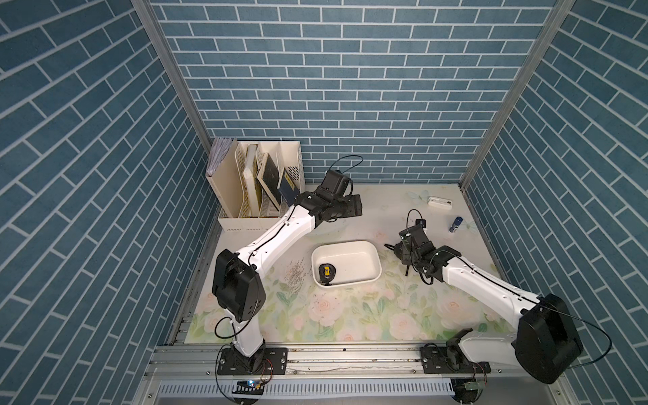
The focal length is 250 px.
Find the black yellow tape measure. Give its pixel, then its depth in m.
(327, 271), 0.905 m
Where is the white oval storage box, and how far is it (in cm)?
(355, 262), 96.2 cm
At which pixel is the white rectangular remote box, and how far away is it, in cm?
(442, 203), 113.8 cm
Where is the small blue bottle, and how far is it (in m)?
(458, 220), 0.988 m
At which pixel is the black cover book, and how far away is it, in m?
(268, 178), 1.010 m
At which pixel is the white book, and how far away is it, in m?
(251, 174), 0.899 m
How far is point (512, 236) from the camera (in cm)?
94.2
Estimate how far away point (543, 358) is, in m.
0.410
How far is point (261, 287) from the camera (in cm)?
47.9
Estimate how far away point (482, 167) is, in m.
1.140
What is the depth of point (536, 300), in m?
0.451
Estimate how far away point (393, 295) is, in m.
0.890
